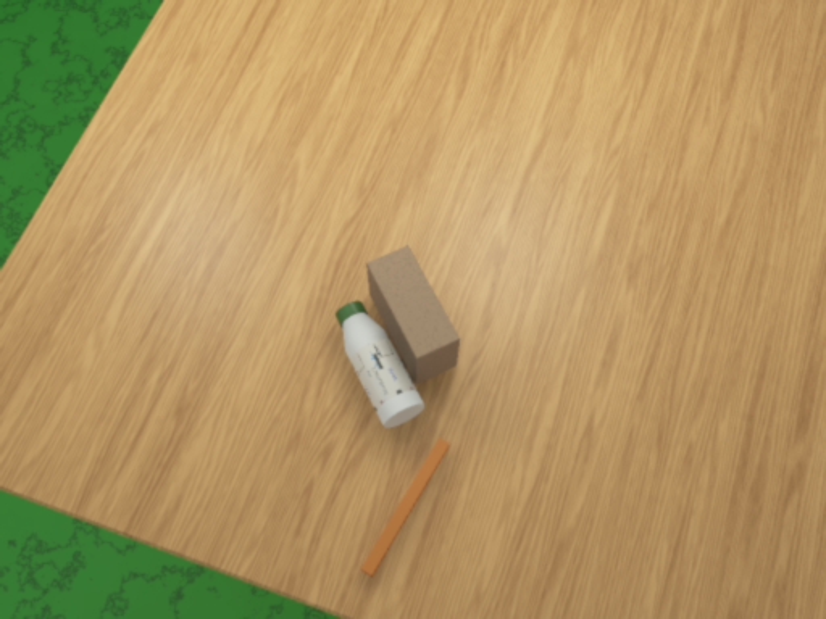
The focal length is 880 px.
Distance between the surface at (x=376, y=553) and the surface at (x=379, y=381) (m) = 0.156
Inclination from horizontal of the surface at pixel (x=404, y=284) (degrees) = 0
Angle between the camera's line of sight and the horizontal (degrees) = 66
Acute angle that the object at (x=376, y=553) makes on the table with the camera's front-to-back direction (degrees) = 30
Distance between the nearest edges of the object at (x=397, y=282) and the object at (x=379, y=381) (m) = 0.006
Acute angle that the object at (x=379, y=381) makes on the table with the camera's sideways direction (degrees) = 63
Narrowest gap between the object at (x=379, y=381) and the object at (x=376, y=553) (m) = 0.031
